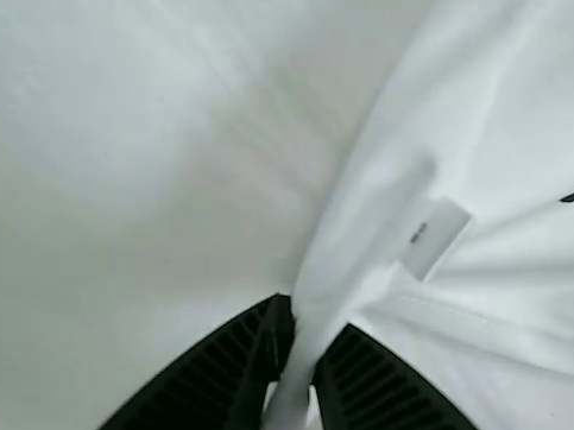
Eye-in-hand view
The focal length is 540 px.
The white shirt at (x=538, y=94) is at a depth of fifteen centimetres.
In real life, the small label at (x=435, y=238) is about two centimetres long.
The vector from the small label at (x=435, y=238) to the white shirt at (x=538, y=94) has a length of five centimetres.
